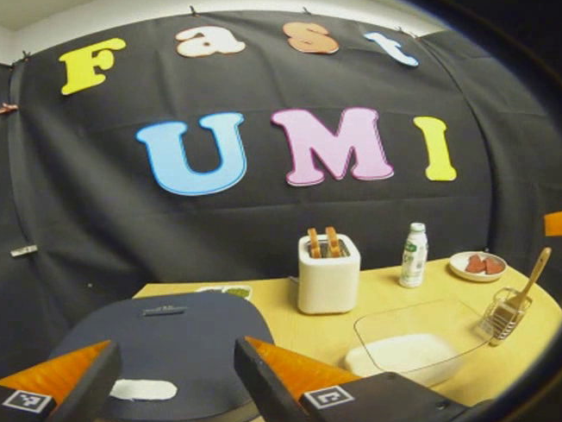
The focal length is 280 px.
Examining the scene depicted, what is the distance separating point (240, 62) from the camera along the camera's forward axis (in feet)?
2.46

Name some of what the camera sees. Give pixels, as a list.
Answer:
- wooden spoon (527, 283)
- rice cooker (165, 343)
- chopstick holder (500, 317)

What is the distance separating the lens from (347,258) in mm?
544

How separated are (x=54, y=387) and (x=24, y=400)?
0.071 ft

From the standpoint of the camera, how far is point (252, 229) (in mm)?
812

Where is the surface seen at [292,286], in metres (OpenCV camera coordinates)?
(0.041, 0.227, 0.734)

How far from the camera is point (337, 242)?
583 mm

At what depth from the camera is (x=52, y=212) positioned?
0.69 meters

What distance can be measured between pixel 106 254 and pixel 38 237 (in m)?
0.28

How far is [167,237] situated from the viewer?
76.1 cm

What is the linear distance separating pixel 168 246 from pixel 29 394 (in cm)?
77.3

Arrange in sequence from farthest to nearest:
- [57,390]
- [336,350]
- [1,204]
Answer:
[1,204] → [336,350] → [57,390]

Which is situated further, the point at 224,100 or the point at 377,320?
the point at 224,100

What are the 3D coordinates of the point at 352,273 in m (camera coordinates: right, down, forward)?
(0.153, 0.137, 0.541)

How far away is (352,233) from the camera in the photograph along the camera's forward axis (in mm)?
855

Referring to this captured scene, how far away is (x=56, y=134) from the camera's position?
652 millimetres

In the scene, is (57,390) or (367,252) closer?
(57,390)

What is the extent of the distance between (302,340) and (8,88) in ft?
4.55
